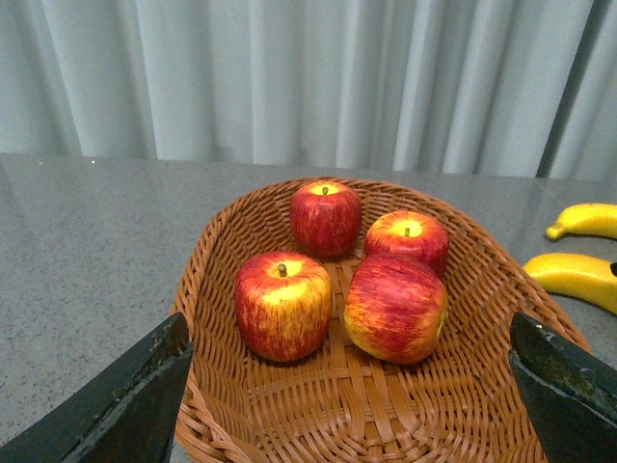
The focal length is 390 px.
To reach the banana seen at 576,275, the hand has to go right.
In the gripper frame, the vertical correction needed to align with the wicker basket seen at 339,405 is 5.5 inches down.
The approach-axis offset between the TCP and the apple seen at 283,288 is 4.5 inches.
The apple seen at 283,288 lies to the gripper's left.
The along-axis distance from the fingertips to the wicker basket works out to 3.0 inches.
From the viewpoint of this photo, the banana seen at 576,275 is 13.7 inches away.
